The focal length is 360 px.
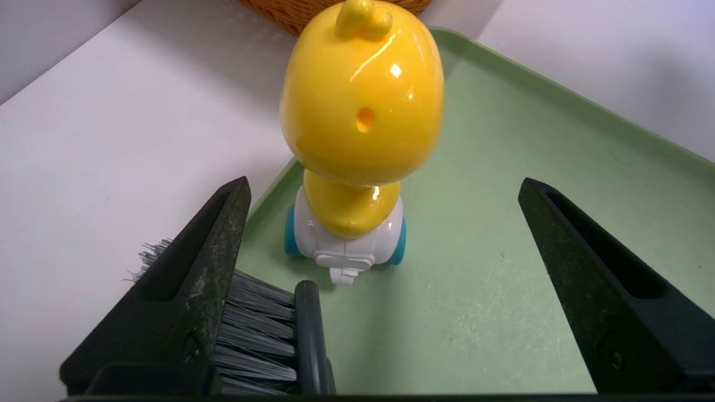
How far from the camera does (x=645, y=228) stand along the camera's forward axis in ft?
0.663

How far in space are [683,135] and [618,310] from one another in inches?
8.92

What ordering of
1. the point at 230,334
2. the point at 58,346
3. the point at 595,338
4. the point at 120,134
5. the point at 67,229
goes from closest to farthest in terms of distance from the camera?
the point at 595,338, the point at 230,334, the point at 58,346, the point at 67,229, the point at 120,134

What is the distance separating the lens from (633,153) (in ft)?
0.727

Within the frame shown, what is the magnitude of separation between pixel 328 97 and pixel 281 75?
16.0 centimetres

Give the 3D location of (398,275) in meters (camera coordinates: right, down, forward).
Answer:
(0.023, 0.040, 0.186)

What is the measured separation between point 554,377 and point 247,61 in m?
0.252

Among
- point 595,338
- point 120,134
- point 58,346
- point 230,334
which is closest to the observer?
point 595,338

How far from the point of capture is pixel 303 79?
0.308 feet

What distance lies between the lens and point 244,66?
23.8 cm

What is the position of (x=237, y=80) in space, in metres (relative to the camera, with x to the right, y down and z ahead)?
(-0.076, -0.077, 0.233)

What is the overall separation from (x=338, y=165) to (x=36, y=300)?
18.4 cm

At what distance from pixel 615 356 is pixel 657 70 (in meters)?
0.264

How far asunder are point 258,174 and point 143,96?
9.6cm

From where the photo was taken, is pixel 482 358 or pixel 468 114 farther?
pixel 468 114

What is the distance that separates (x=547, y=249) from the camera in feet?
0.342

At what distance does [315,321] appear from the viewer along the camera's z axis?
13.8 cm

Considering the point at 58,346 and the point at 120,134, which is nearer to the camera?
the point at 58,346

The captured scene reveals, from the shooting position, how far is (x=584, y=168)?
215 mm

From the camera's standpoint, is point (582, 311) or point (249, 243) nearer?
point (582, 311)

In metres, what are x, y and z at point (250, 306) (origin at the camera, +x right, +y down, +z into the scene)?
(-0.039, 0.041, 0.137)

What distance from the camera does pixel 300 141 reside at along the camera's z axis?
4.00 inches

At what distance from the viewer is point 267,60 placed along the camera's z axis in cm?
24.0
